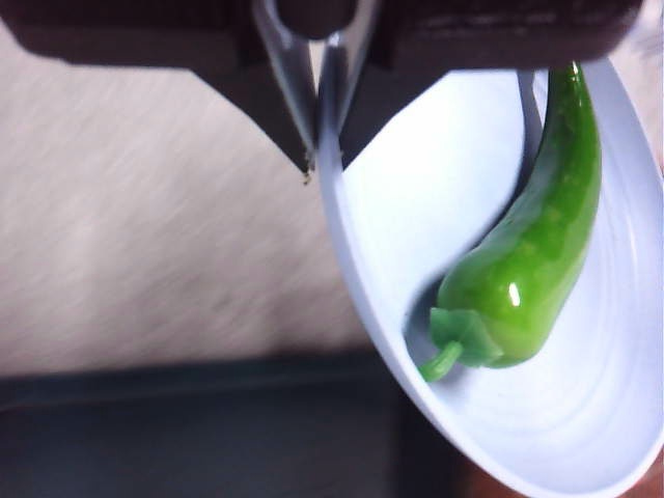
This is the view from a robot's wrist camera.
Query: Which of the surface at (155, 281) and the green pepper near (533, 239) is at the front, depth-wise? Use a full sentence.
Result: Of the two, the surface at (155, 281) and the green pepper near (533, 239), the one nearest the camera is the green pepper near (533, 239).
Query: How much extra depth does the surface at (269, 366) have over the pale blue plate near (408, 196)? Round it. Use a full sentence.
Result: The front-to-back separation from the pale blue plate near (408, 196) back to the surface at (269, 366) is 8 centimeters.
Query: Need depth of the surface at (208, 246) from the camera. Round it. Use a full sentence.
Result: The range from the camera to the surface at (208, 246) is 23 centimeters.
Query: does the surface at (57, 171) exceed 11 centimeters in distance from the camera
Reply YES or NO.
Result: YES
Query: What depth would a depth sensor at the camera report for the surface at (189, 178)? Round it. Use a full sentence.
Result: The z-distance from the camera to the surface at (189, 178) is 22 centimeters.
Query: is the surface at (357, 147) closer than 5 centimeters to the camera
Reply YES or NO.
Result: NO
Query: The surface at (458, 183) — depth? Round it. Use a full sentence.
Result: Measured from the camera, the surface at (458, 183) is 18 centimeters away.
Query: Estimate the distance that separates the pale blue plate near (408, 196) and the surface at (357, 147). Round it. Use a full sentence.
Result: The distance from the pale blue plate near (408, 196) to the surface at (357, 147) is 5 centimeters.
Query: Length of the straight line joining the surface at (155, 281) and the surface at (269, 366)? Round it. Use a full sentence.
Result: A string stretched from the surface at (155, 281) to the surface at (269, 366) would measure 7 centimeters.
